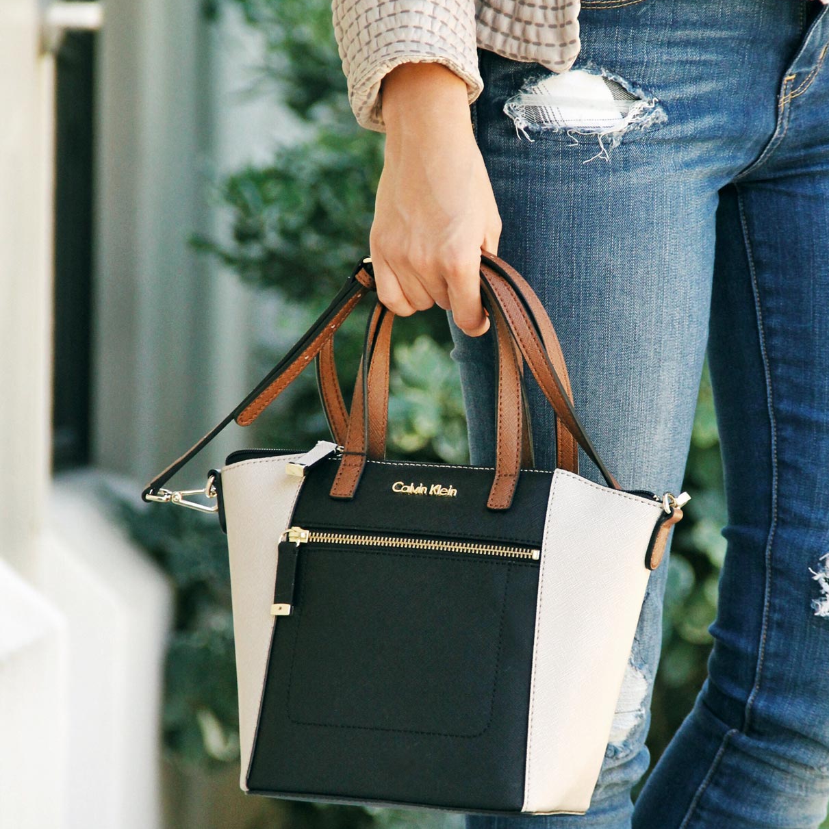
[request] Taking 0.8 metres as the threshold, is the black and cream handbag @ (430, 589) beyond it from the camera? (Y/N)
[reply] Y.
[request] Quick one: depth of the gold zipper @ (412, 543)? Reply in plain English.
[reply] The gold zipper @ (412, 543) is at a depth of 1.28 metres.
[request] How far off is the cream saffiano leather panel @ (583, 634) from the gold zipper @ (412, 543)? Reply in plain English.
[reply] The gold zipper @ (412, 543) and the cream saffiano leather panel @ (583, 634) sit about 0.11 metres from each other.
[request] how far away is the black and cream handbag @ (430, 589) from the spot at (743, 406)
Reply in plain English.
[reply] The distance of the spot at (743, 406) from the black and cream handbag @ (430, 589) is about 0.29 metres.
